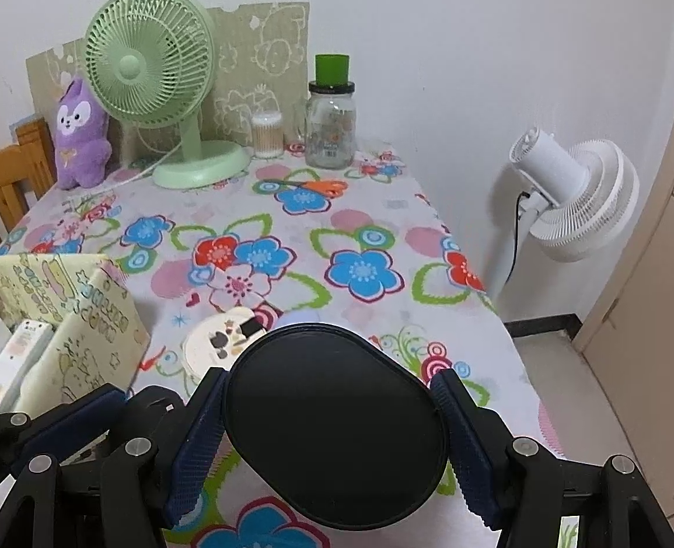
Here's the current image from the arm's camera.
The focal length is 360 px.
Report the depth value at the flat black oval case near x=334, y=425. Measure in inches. 4.0
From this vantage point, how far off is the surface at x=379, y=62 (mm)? 593
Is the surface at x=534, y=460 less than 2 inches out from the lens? No
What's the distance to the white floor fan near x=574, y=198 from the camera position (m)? 0.586
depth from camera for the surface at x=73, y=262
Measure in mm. 228
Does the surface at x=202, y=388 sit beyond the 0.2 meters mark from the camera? No
